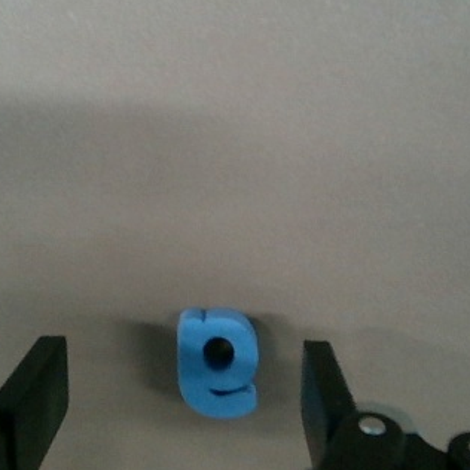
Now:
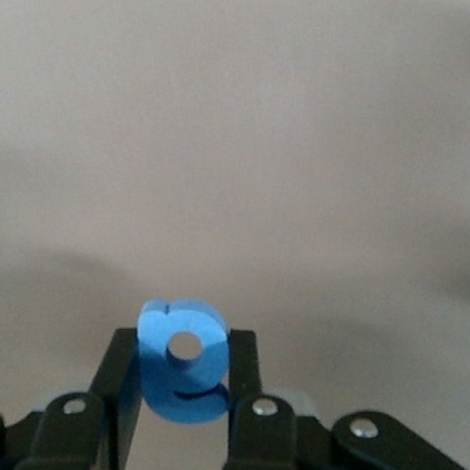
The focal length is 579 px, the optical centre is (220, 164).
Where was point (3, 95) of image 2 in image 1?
out of view
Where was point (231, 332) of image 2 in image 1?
on the gripper
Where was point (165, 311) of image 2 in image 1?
moved
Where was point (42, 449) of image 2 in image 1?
on the gripper
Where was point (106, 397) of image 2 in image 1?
on the gripper
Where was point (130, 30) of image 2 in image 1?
out of view
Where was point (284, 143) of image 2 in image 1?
out of view
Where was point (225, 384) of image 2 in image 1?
on the gripper
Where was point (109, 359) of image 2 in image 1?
on the gripper
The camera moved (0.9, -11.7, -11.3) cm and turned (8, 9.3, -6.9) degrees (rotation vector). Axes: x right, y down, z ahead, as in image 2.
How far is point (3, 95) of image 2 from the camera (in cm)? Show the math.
Same point in image 1: out of view, so can't triangulate
Depth by eye ≈ 25.6 cm
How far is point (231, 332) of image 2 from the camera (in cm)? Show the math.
Same point in image 1: it moves with the camera, so can't triangulate
Depth by eye ≈ 16.0 cm
